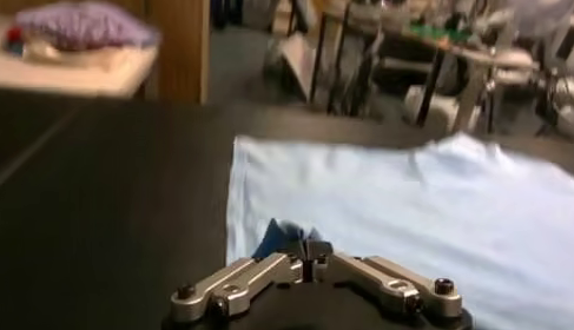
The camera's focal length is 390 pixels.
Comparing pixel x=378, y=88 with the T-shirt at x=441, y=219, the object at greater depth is pixel x=378, y=88.
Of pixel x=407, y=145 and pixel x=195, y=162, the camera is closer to pixel x=195, y=162.
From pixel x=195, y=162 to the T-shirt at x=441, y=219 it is 30.9 cm.
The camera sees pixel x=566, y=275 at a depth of 39.4 cm.
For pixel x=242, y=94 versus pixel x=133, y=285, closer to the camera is pixel x=133, y=285.
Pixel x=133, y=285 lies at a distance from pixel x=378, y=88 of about 389.4 cm.
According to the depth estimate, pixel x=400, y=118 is 323.5 cm from the camera.
